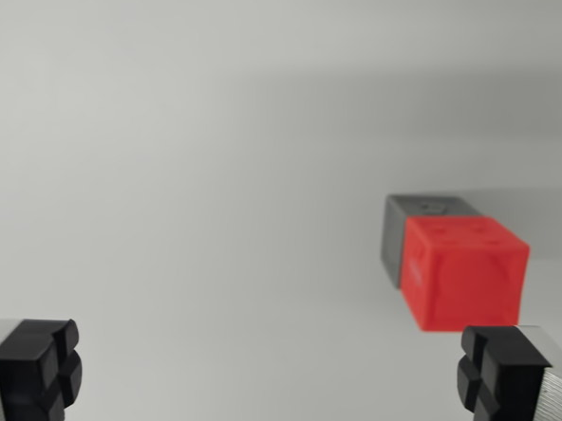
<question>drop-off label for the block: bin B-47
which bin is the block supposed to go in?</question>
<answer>it should go in bin B-47.</answer>
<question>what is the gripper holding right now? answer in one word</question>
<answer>nothing</answer>
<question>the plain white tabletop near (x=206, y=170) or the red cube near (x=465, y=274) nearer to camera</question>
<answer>The red cube</answer>
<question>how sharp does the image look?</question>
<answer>a bit soft and blurry</answer>
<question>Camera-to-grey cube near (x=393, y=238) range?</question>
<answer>34.1 centimeters</answer>
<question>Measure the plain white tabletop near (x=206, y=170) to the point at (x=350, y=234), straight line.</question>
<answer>12.2 centimeters</answer>
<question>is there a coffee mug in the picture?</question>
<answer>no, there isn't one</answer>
